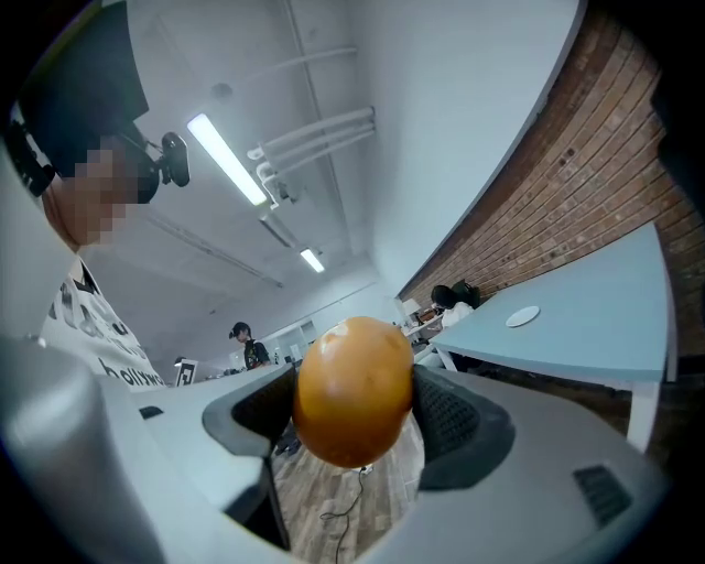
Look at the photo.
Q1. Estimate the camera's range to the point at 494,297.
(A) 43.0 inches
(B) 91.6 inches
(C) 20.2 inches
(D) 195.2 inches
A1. (A) 43.0 inches

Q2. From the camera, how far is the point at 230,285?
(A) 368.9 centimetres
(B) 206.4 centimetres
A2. (A) 368.9 centimetres

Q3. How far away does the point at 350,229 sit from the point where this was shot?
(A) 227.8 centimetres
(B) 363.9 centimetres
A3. (B) 363.9 centimetres

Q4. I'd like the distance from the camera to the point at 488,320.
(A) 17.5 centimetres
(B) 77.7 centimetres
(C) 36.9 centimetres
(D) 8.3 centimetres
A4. (B) 77.7 centimetres

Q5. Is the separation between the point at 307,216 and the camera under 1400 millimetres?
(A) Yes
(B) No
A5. (B) No

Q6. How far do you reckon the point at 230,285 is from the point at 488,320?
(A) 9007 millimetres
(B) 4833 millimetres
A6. (B) 4833 millimetres

